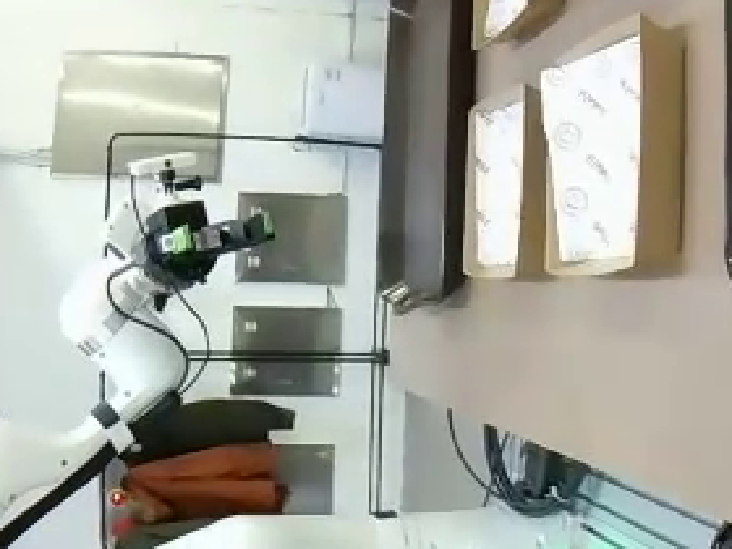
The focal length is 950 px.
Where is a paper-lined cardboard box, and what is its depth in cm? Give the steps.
Position in the image: (508, 126)
Endpoints: (504, 95), (504, 278)
Apparent size = 278 - 95 = 183 px
Actual size ≈ 15.5 cm
Distance from the camera = focal length · actual size / apparent size = 950 · 15.5 / 183 = 80.5 cm
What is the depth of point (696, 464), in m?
0.506
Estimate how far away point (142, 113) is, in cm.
404.6
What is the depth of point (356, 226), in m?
4.361
